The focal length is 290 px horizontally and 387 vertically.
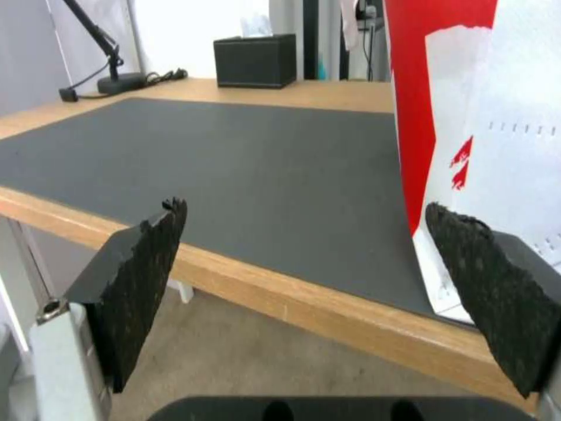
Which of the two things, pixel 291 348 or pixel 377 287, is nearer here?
pixel 377 287

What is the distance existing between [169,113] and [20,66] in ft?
2.638

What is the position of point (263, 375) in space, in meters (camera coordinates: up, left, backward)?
(-0.476, 0.064, -1.097)

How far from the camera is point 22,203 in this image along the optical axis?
1.310 feet

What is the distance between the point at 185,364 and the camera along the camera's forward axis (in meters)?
1.179

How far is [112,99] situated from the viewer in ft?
2.675

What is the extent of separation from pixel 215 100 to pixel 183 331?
0.895m

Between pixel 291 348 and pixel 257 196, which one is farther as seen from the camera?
pixel 291 348

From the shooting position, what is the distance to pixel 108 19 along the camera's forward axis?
3.304 ft

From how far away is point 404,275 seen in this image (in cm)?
24.8

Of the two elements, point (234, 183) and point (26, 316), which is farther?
point (26, 316)

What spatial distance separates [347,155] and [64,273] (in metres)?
1.149

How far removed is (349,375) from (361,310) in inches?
36.46

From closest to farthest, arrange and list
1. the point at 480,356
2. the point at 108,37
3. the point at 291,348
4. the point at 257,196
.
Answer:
1. the point at 480,356
2. the point at 257,196
3. the point at 108,37
4. the point at 291,348

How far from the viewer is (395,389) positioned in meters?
0.998

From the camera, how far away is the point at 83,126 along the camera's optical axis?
2.072 ft

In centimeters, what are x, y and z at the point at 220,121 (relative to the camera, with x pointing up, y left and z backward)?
(13.7, 12.2, -58.7)

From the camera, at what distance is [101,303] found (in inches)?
2.88

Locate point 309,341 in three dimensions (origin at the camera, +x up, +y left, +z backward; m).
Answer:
(-0.406, -0.117, -1.174)

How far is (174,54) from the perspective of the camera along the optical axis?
1016 mm

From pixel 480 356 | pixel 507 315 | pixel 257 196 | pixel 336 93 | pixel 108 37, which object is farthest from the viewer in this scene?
pixel 108 37

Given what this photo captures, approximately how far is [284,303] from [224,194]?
153 millimetres

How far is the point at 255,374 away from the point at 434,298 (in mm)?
1008
